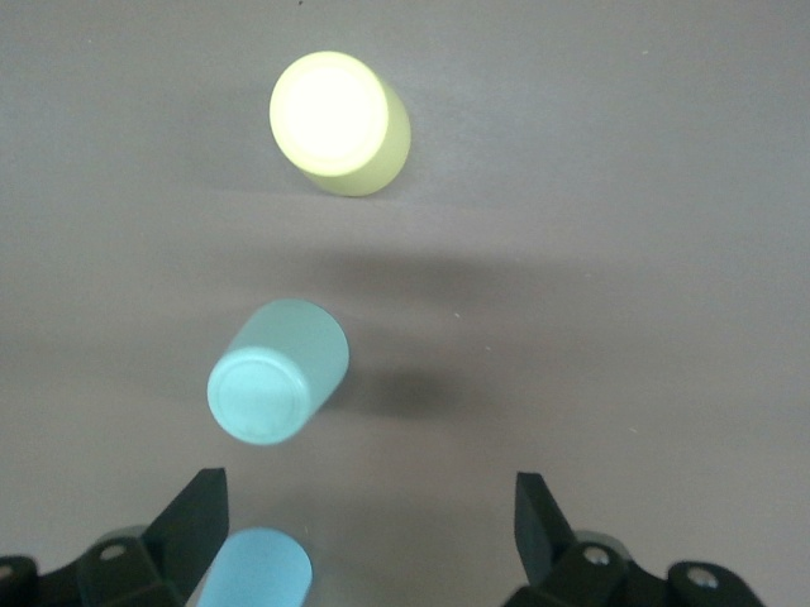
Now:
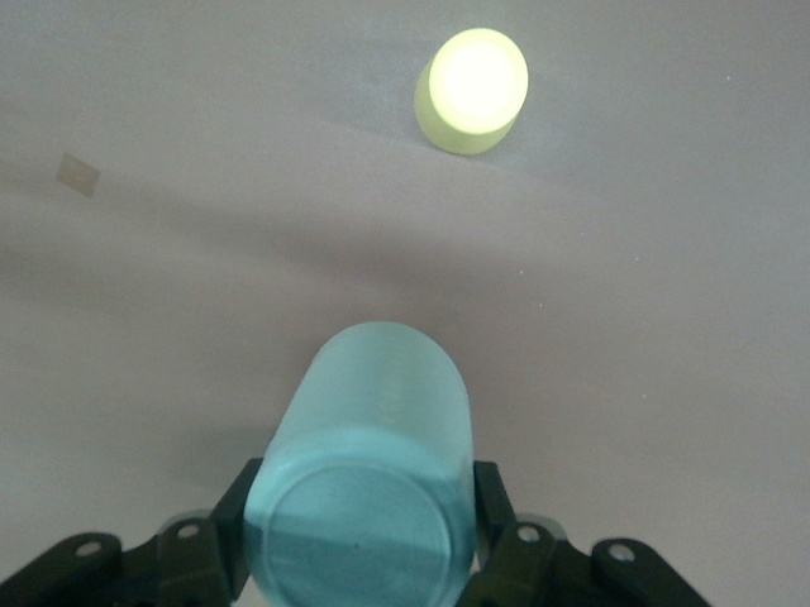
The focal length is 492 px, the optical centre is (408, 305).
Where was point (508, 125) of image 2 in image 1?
[385, 157]
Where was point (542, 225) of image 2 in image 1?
[469, 257]
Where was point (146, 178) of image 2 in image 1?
[22, 286]
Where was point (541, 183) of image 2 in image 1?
[457, 211]
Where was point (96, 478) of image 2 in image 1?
out of view
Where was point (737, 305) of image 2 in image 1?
[718, 306]
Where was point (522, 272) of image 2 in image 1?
[458, 314]
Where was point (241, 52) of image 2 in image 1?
[93, 131]
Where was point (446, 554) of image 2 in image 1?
moved
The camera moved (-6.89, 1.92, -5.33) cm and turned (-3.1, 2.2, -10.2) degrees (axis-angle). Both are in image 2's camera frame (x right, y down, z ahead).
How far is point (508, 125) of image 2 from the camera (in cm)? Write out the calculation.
In image 1: (385, 157)
Lens distortion: small
With the camera's turn undone = (385, 157) rotated by (3.1, -2.2, 10.2) degrees = (395, 124)
Disparity in x = 395 − 508 = -113 px
Pixels from centre = 395 − 408 = -13 px
Depth = (focal length × move right − pixels from centre × move ahead) / disparity = (492 × (-6.89) − (-13) × (-5.33)) / (-113) = (-3389.88 − 69.29) / (-113) = -3459.17 / (-113) = 30.6 cm
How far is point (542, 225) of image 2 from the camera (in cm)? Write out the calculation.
In image 1: (469, 257)
Lens distortion: small
With the camera's turn undone = (469, 257) rotated by (3.1, -2.2, 10.2) degrees = (460, 240)
Disparity in x = 460 − 542 = -82 px
Pixels from centre = 460 − 408 = 52 px
Depth = (focal length × move right − pixels from centre × move ahead) / disparity = (492 × (-6.89) − 52 × (-5.33)) / (-82) = (-3389.88 − (-277.16)) / (-82) = -3112.72 / (-82) = 38.0 cm
